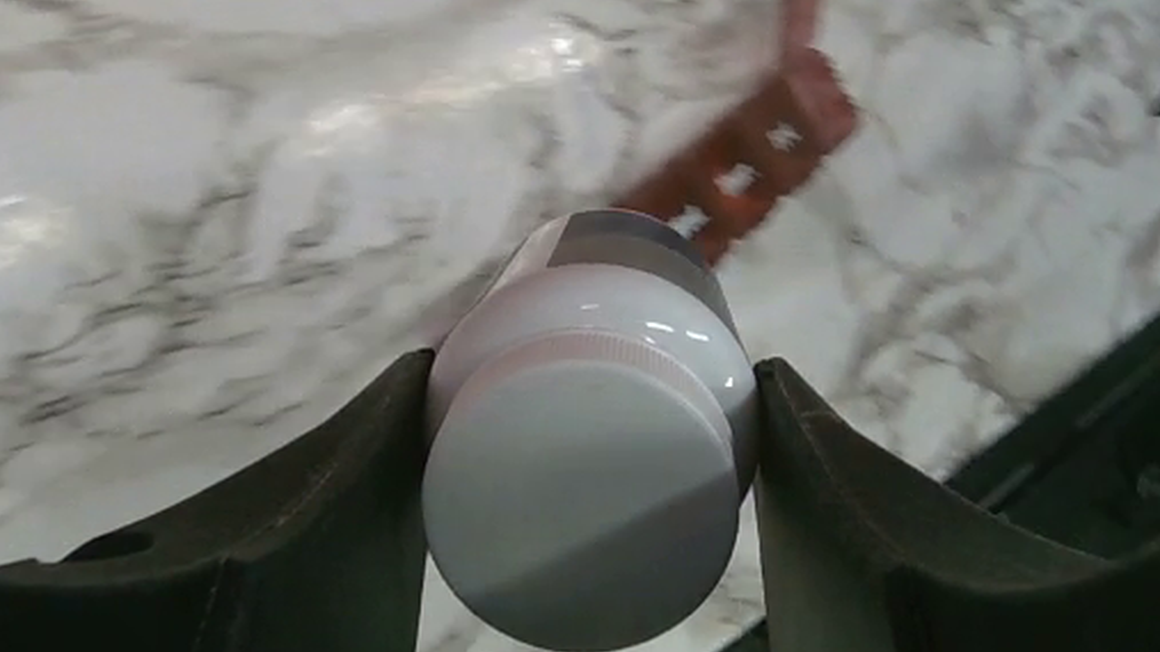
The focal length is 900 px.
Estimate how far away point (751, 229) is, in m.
0.337
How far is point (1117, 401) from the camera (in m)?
0.494
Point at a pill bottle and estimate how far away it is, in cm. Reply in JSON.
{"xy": [593, 403], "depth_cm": 10.5}
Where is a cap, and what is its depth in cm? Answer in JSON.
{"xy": [582, 476], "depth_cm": 10.7}
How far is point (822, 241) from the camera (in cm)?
38.6
